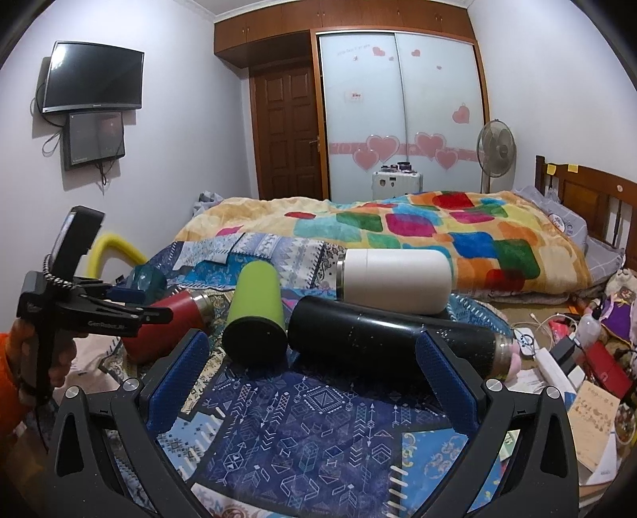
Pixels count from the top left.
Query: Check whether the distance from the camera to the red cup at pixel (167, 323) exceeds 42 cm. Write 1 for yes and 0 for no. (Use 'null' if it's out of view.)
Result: 0
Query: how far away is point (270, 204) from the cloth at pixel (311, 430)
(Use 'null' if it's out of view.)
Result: 90.4 cm
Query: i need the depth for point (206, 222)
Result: 82.5 cm
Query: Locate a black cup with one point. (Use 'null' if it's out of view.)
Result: (393, 339)
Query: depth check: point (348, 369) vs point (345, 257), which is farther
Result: point (345, 257)
